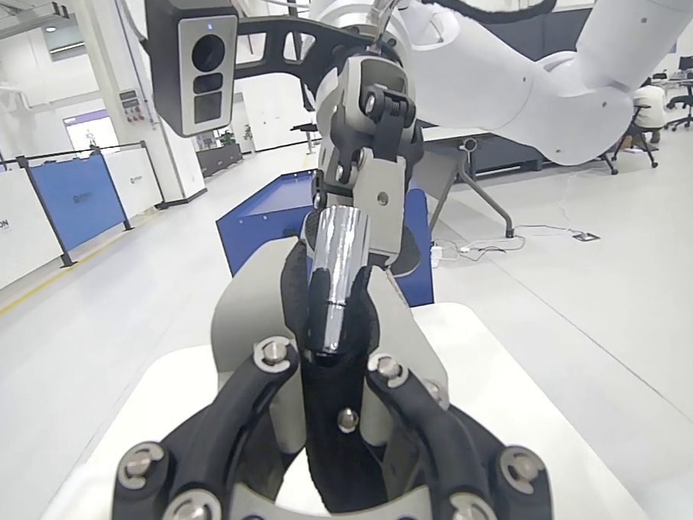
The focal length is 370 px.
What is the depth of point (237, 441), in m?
0.073
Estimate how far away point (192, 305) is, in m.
2.424
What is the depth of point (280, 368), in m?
0.083
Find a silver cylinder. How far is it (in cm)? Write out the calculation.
Location: (343, 227)
Edge pixels: (327, 352), (348, 205)
Apparent span = √((348 - 327)² + (352 - 205)²) = 148 px
True span ≈ 4.8 cm
Depth = focal length · true span / apparent span = 370 · 4.8 / 148 = 12.0 cm
